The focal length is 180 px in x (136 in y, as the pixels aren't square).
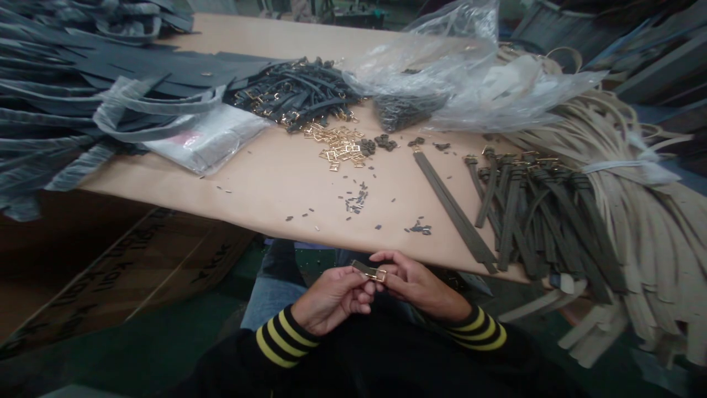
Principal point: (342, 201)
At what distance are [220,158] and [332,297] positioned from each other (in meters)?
0.395

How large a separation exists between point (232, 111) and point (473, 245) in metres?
0.593

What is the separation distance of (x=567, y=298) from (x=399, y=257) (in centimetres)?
25.5

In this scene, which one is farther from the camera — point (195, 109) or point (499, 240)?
point (195, 109)

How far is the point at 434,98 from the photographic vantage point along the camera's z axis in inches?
16.31

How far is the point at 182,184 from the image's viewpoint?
1.107ft

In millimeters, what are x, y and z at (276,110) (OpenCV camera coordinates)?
(-154, -281, 407)

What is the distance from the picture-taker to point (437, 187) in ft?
1.125

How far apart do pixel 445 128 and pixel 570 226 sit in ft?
1.087

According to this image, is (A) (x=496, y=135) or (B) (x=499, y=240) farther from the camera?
(A) (x=496, y=135)

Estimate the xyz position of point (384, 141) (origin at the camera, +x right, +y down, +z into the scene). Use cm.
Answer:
(9.5, -18.2, 39.9)

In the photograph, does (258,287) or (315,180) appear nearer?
(315,180)

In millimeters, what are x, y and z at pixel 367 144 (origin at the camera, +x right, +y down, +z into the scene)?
(56, -172, 396)

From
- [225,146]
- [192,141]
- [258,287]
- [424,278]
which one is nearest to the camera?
[424,278]

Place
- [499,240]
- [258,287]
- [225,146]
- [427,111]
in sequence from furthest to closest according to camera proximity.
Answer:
1. [258,287]
2. [427,111]
3. [225,146]
4. [499,240]

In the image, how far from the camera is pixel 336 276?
23.5 centimetres

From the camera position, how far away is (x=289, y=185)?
0.341 meters

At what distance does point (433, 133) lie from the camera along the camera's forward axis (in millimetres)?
432

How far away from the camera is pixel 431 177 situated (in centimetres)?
35.6

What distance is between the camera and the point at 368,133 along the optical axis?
0.427 meters

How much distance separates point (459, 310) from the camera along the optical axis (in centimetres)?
19.1

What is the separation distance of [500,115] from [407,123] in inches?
7.73

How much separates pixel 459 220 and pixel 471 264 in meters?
0.093
